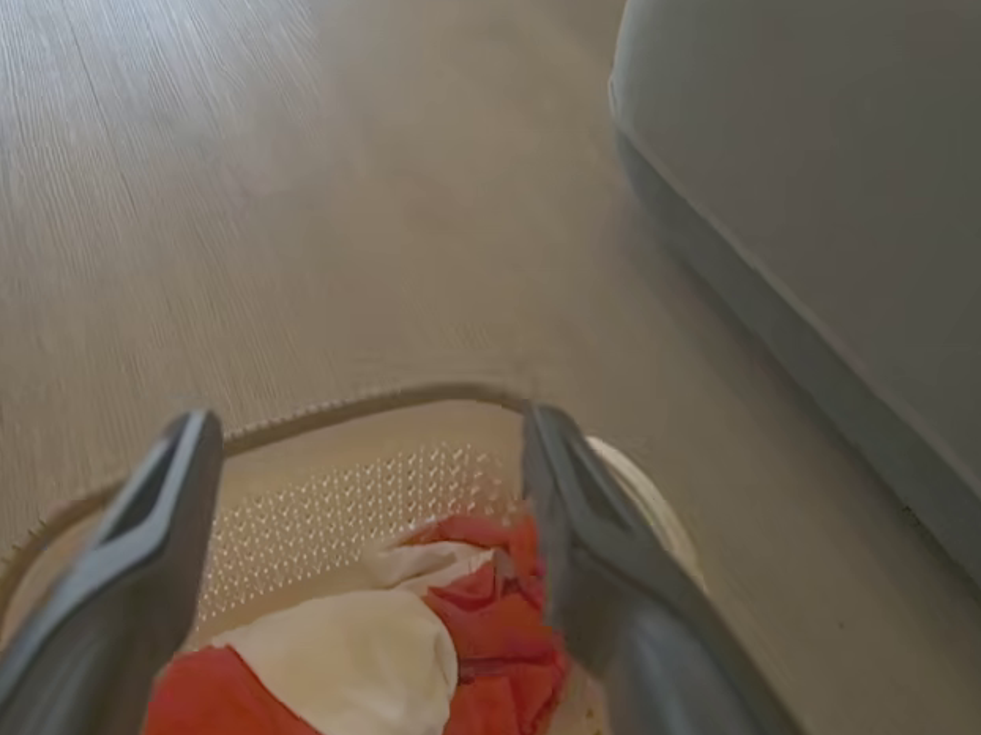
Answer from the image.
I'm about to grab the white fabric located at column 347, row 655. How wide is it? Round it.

0.09 metres

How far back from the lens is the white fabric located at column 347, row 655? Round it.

0.37 metres

